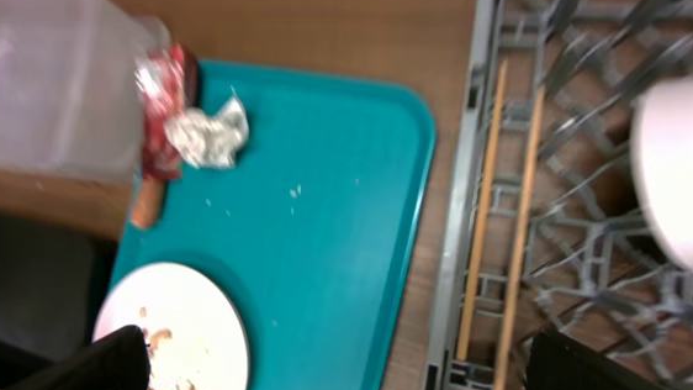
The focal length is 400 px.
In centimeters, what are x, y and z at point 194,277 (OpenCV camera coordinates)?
(-15.0, 8.1, 38.7)

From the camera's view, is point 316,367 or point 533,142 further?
point 316,367

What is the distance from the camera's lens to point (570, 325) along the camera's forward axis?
0.304 metres

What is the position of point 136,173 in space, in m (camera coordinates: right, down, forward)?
(-0.233, -0.024, 0.436)

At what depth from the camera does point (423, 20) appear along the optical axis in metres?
0.376

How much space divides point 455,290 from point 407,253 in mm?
84

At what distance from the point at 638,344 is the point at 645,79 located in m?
0.190

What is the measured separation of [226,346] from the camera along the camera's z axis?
374 millimetres

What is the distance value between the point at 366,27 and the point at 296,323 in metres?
0.291

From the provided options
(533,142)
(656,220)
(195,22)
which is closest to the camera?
(656,220)

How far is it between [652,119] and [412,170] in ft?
0.577

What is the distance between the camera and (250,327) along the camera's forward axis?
1.258ft

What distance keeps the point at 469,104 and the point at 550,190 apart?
11.3cm

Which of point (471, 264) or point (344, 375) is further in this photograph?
point (344, 375)

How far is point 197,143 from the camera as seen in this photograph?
36.9 centimetres

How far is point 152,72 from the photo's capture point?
1.354 ft

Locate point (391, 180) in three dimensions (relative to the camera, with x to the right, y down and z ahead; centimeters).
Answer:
(4.0, -1.3, 36.2)

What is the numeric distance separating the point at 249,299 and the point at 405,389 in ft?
0.543

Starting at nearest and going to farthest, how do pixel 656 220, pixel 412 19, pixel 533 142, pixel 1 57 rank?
1. pixel 656 220
2. pixel 533 142
3. pixel 412 19
4. pixel 1 57

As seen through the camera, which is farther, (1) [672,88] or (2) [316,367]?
(2) [316,367]

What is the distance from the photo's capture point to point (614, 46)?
1.042ft

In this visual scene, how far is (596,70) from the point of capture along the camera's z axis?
314 mm

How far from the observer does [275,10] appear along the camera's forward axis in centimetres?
42.3
